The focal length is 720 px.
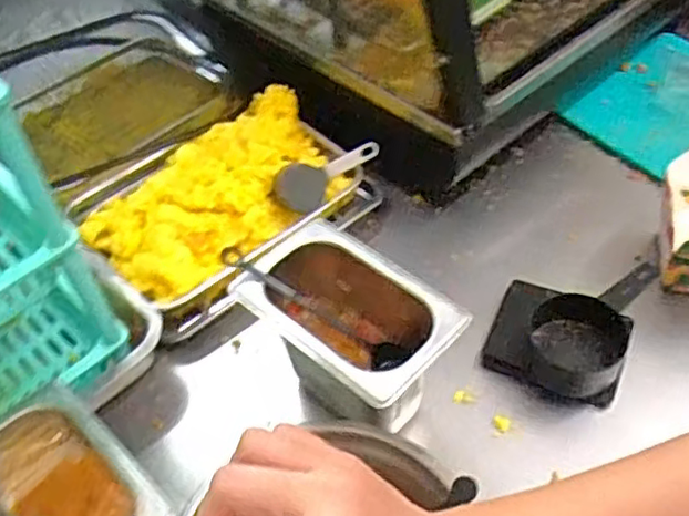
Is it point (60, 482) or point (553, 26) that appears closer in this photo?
point (60, 482)

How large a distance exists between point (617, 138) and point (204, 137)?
508mm

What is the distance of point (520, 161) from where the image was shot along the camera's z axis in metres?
0.88

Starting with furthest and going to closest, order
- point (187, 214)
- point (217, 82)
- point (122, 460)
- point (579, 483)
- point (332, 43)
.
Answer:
point (217, 82), point (332, 43), point (187, 214), point (122, 460), point (579, 483)

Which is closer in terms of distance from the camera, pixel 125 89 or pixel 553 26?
pixel 553 26

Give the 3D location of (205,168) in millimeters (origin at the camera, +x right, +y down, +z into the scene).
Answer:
(-153, -98, 790)

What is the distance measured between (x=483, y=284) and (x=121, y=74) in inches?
23.08

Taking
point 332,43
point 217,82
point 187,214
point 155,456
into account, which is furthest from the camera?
point 217,82

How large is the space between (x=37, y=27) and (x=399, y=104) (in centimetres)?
59.6

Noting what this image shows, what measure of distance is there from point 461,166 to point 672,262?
9.44 inches

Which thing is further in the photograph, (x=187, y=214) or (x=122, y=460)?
(x=187, y=214)

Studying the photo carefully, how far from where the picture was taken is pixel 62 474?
569mm

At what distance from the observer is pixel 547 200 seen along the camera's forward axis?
84.4cm

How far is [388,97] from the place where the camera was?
0.80 metres

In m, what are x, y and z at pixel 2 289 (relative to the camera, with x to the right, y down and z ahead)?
(-0.267, 0.025, 0.561)

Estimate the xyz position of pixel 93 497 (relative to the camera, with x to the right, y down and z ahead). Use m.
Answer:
(-0.192, 0.184, 0.549)

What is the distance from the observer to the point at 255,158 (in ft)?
2.68

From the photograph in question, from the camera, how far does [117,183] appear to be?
0.82 m

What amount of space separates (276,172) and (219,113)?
13.8 centimetres

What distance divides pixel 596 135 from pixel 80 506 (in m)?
0.72

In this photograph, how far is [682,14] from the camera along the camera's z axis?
40.61 inches

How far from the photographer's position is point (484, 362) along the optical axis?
2.295 feet

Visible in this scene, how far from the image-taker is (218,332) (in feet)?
2.46
